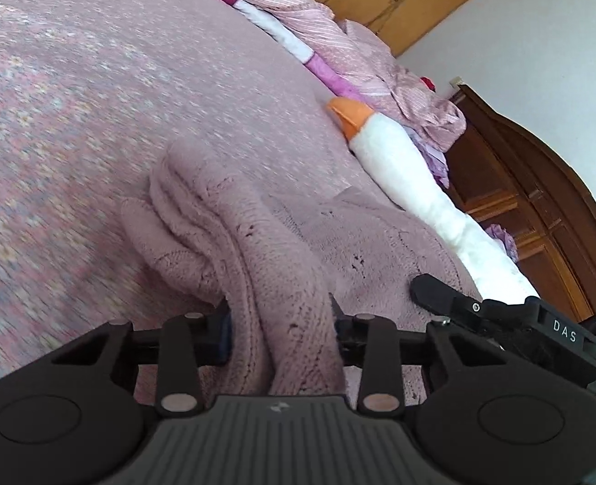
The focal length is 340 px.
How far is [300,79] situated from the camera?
0.785m

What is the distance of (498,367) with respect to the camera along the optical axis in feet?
0.219

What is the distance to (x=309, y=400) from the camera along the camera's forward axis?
64mm

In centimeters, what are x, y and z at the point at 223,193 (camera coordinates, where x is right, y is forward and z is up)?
(-3.3, 14.8, 2.2)

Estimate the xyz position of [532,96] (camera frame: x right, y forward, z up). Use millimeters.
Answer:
(1440, 1585, 850)

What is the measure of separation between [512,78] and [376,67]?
4.081ft

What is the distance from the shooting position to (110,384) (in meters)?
0.061

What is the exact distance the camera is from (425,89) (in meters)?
1.247

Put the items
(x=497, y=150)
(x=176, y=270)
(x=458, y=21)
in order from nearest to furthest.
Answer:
1. (x=176, y=270)
2. (x=497, y=150)
3. (x=458, y=21)

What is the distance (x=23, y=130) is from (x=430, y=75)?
108.46 inches

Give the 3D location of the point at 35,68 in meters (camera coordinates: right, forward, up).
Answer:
(-0.207, 0.186, 0.134)

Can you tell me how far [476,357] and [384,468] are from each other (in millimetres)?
52

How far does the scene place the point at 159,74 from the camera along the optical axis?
322mm

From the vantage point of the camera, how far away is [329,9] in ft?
3.043

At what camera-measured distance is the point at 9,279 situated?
0.126 metres

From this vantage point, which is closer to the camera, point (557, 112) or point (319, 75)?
point (319, 75)

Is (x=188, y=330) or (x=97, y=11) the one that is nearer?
(x=188, y=330)

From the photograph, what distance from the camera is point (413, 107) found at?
1225mm

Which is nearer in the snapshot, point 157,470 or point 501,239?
point 157,470

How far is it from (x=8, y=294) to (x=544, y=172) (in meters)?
1.911

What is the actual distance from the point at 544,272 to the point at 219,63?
1480 mm

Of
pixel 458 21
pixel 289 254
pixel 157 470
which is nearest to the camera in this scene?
pixel 157 470

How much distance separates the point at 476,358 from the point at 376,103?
1255mm
